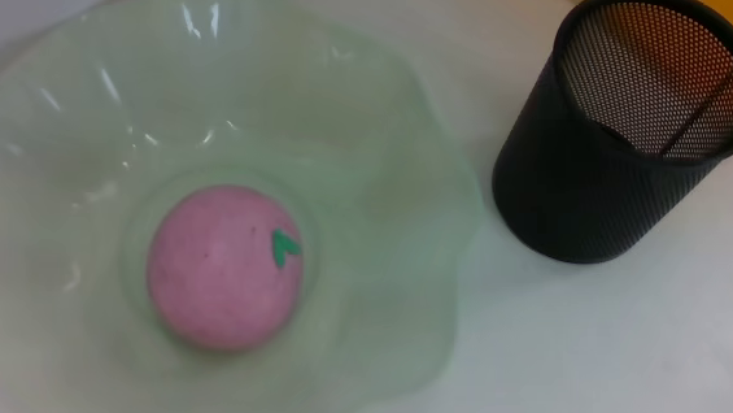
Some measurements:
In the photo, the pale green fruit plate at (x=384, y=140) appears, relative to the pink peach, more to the right.
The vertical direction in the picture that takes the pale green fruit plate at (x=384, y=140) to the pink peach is down.
